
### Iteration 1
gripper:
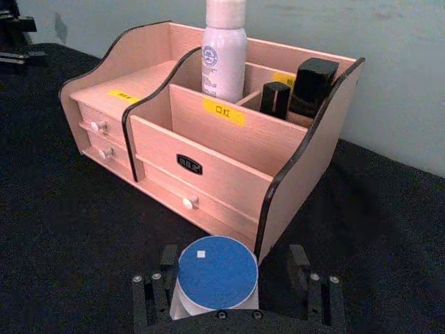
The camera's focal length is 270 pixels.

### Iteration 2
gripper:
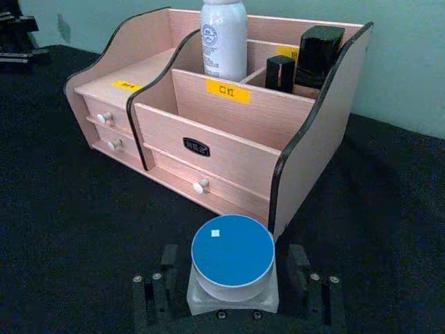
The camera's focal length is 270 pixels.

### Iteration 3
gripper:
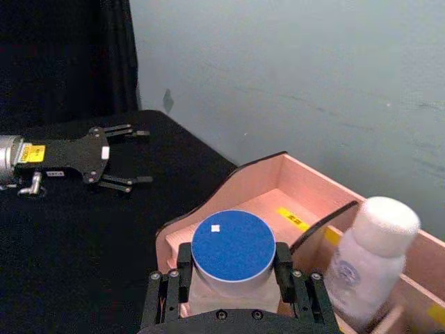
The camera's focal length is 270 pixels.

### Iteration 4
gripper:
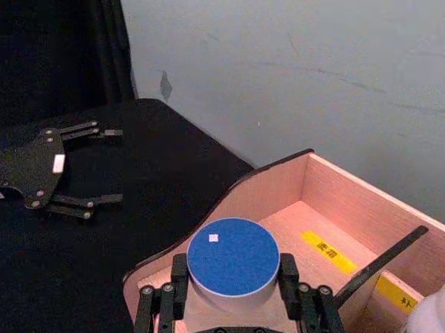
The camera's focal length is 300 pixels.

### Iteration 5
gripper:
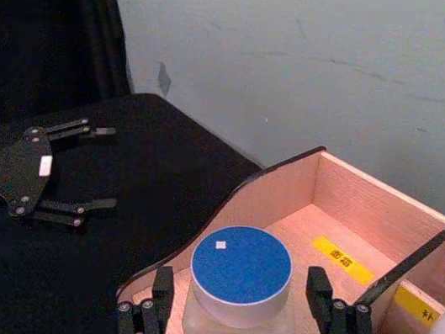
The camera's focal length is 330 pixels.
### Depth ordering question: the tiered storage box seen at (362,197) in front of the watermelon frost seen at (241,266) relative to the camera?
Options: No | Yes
No

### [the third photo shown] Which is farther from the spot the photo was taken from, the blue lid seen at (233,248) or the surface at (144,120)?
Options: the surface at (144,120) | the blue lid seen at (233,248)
the surface at (144,120)

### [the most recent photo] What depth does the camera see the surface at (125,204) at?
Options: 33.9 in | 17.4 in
17.4 in

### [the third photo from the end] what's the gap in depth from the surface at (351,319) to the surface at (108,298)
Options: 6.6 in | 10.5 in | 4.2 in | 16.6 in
4.2 in

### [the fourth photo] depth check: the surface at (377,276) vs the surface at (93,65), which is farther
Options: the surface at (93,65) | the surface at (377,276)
the surface at (93,65)

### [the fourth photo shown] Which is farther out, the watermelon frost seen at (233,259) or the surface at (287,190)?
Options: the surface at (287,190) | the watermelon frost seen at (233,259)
the surface at (287,190)

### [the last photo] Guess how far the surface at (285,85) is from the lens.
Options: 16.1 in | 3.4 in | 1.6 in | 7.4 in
16.1 in

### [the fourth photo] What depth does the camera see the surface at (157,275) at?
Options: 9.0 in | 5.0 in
9.0 in

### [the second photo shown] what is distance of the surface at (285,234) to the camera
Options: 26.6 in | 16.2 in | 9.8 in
9.8 in

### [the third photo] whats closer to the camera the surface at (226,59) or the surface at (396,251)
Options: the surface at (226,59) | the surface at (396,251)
the surface at (396,251)

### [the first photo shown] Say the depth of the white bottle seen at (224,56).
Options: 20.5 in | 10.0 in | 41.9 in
10.0 in

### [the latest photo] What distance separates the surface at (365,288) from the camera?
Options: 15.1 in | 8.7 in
8.7 in

